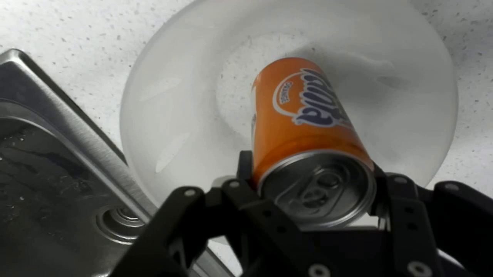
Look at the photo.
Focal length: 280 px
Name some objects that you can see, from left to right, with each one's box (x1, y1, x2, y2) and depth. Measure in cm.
- stainless steel sink: [0, 50, 231, 277]; 51.5 cm
- frosted plastic bowl: [121, 0, 458, 205]; 23.8 cm

